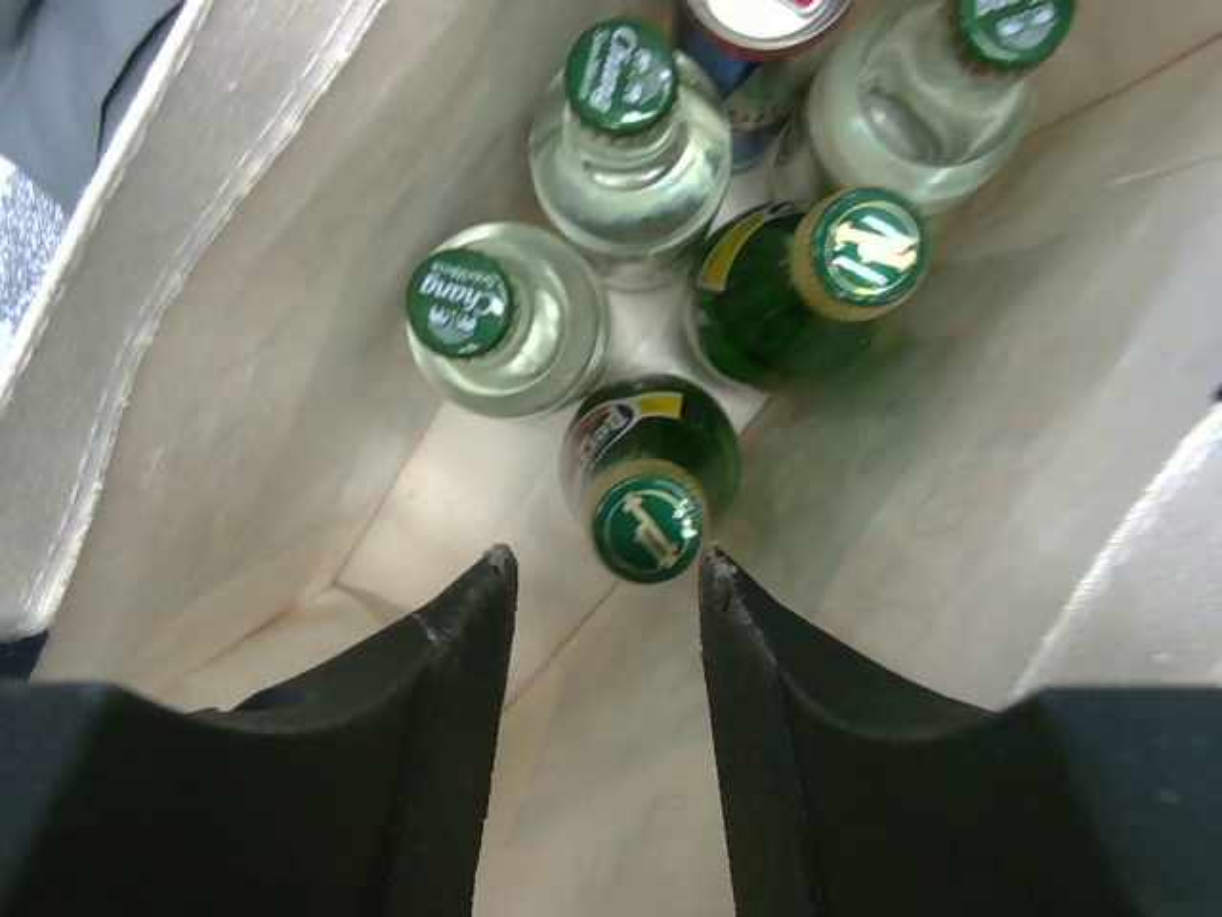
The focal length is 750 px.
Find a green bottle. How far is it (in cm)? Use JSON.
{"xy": [816, 304], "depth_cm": 17.0}
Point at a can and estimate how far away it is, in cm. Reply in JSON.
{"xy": [753, 46], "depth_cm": 20.7}
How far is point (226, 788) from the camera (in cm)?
4.6
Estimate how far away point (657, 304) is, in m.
0.336
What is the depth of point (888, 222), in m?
0.156
